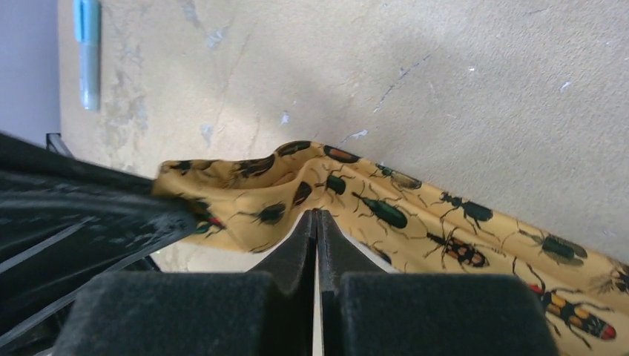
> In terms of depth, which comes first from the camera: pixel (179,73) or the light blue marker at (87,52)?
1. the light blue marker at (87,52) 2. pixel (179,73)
2. pixel (179,73)
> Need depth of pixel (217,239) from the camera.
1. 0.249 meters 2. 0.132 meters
2. 0.132 meters
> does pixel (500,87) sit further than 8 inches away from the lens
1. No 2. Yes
1. No
